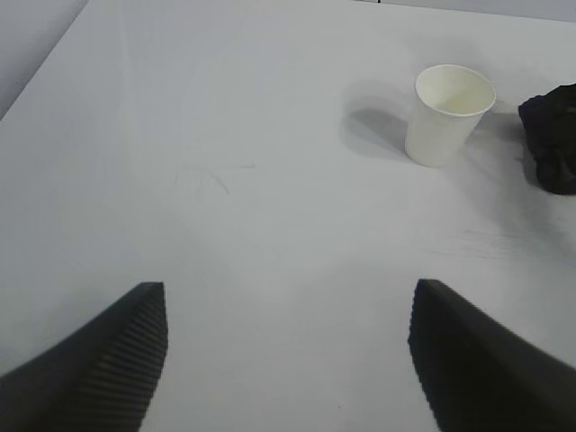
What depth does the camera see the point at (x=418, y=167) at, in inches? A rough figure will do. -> It's roughly 19 inches from the lens.
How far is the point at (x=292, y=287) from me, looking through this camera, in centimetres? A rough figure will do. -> The point at (x=292, y=287) sits about 39 centimetres away.
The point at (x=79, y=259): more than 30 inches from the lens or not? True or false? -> False.
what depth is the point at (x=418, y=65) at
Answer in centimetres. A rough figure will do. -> 57 centimetres or so.
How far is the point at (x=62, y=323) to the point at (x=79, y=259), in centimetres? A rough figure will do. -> Just about 6 centimetres.
